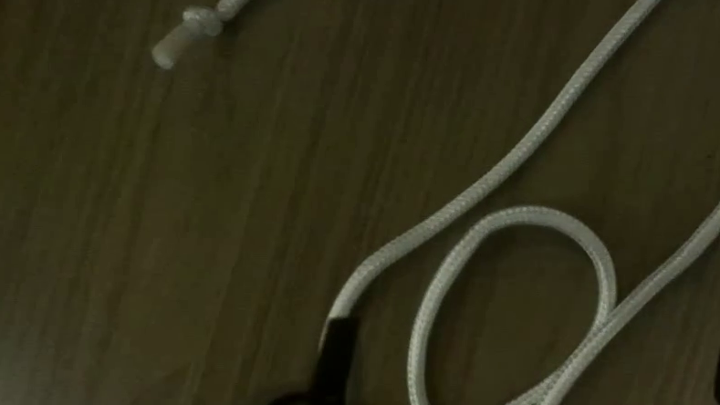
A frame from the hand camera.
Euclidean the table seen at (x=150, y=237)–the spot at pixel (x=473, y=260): 4.4 in
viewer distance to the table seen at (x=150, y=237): 9.3 in
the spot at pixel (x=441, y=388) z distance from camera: 9.1 in
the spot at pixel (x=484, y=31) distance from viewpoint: 9.2 in
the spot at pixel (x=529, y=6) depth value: 9.2 in
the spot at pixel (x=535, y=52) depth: 9.2 in
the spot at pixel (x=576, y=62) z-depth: 9.2 in
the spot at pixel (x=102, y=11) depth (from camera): 9.5 in
